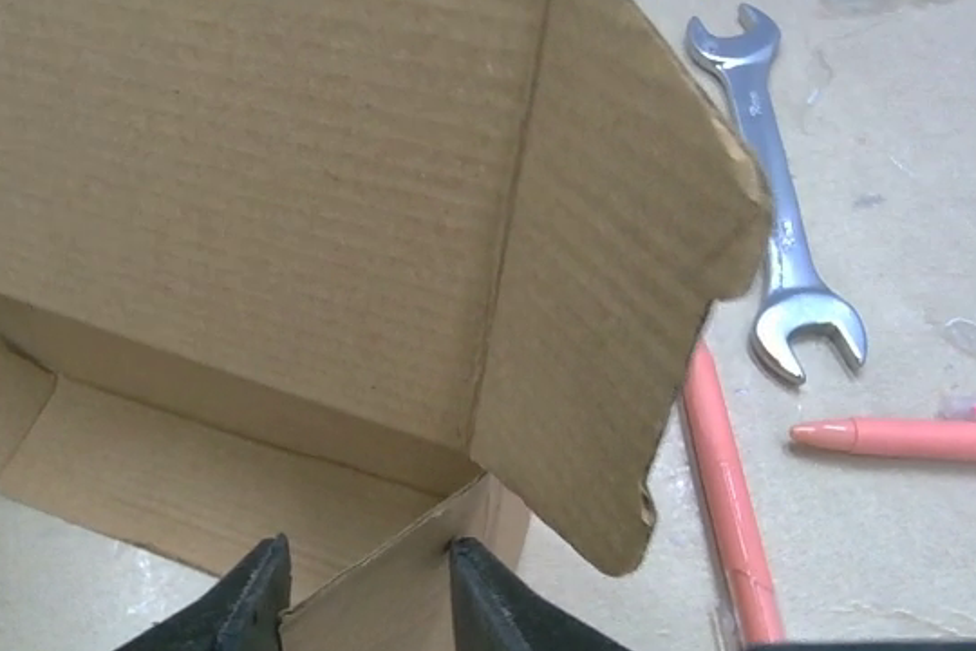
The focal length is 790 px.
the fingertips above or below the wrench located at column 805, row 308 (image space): Below.
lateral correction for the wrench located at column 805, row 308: Right: 139 mm.
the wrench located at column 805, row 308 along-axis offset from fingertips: 110 mm.
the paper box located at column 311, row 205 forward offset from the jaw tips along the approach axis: 30 mm.
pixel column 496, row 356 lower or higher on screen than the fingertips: Higher.
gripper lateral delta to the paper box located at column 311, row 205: Left: 10 mm.
